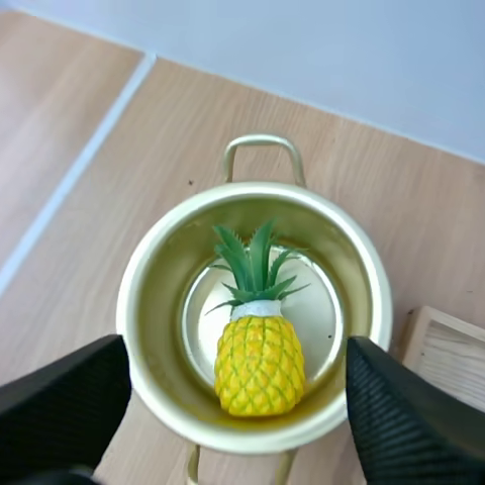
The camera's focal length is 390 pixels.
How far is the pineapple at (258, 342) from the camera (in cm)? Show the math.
Real span ≈ 12.0 cm
Edge pixels: (258, 229), (259, 415)
Apparent span = √((259 − 258)² + (415 − 229)²) = 186 px
Depth = focal length × real span ÷ apparent span = 390 × 12.0 ÷ 186 = 25.2 cm
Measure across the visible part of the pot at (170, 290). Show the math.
Real span ≈ 16.1 cm
Edge pixels: (158, 417), (348, 216)
Apparent span = √((348 − 158)² + (417 − 216)²) = 277 px
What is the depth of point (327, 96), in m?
0.352
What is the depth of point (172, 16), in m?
0.342
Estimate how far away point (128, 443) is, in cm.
27.8
